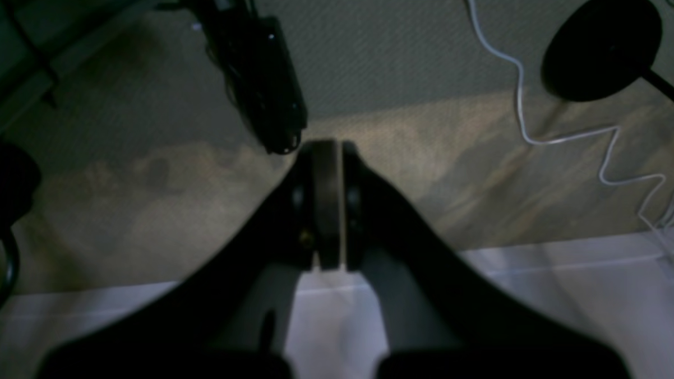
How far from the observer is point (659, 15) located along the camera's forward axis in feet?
1.781

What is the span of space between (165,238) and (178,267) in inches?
6.83

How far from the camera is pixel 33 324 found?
3.599 feet

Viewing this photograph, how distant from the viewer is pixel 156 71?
575mm

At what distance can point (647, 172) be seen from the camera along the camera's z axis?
84.5cm

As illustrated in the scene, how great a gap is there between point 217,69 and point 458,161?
1.946 feet

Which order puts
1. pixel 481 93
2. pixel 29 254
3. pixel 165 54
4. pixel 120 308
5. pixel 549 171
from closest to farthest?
pixel 165 54, pixel 481 93, pixel 549 171, pixel 29 254, pixel 120 308

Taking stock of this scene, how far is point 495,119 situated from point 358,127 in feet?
1.027

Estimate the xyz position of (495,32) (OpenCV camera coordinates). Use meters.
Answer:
(0.291, -0.287, 0.555)

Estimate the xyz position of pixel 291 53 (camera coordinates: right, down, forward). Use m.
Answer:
(-0.083, -0.247, 0.556)

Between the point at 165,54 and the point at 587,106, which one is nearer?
the point at 165,54

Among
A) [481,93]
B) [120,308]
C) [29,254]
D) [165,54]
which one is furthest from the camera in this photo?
[120,308]

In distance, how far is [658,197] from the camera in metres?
0.929

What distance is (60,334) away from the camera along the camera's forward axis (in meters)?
1.079

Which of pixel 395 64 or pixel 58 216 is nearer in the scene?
pixel 395 64

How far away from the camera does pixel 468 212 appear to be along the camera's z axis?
0.931 metres

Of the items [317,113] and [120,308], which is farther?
[120,308]

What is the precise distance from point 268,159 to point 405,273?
71.5cm

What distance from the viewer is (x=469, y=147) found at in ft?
2.451

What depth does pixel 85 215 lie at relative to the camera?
86.0 cm

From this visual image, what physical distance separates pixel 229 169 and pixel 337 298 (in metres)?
0.591

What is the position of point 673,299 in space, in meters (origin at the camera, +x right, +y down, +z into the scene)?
(1.074, 0.350, 0.957)

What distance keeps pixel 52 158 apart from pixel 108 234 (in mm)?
296
